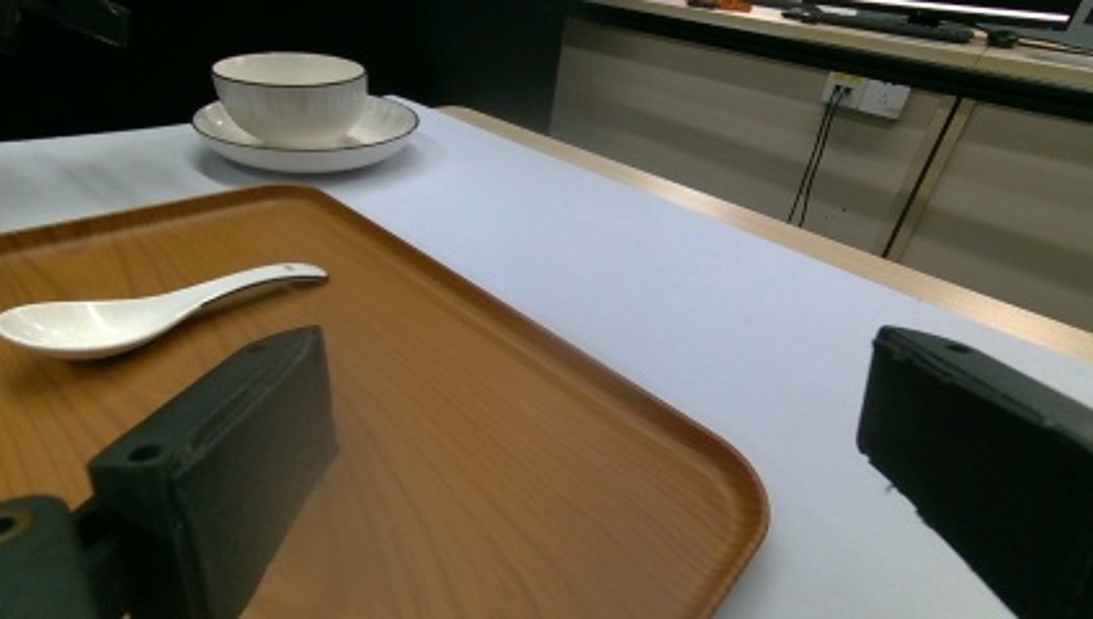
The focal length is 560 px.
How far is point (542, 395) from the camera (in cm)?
24.9
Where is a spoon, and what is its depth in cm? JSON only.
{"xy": [70, 328], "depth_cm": 23.5}
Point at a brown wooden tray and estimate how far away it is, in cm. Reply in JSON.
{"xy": [524, 496], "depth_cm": 20.3}
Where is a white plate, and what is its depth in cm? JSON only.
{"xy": [233, 148], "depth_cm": 41.3}
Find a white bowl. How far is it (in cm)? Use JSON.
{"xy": [290, 94], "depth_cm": 40.1}
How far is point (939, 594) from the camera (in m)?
0.189
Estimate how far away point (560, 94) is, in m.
1.698
